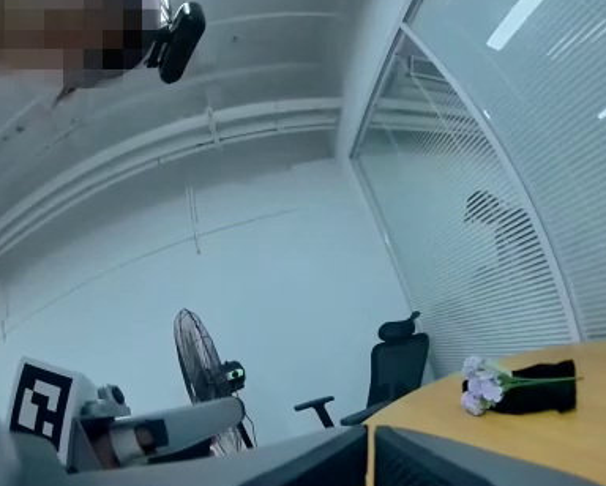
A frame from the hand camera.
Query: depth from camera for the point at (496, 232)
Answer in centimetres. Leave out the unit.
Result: 74.7
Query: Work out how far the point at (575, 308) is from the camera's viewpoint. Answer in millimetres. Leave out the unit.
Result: 416
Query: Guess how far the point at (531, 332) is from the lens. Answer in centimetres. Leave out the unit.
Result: 58.3
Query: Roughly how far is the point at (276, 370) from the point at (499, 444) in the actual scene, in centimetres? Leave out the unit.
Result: 151.7
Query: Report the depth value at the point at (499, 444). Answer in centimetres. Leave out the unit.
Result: 22.7
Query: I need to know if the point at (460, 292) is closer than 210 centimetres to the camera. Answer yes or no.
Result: yes
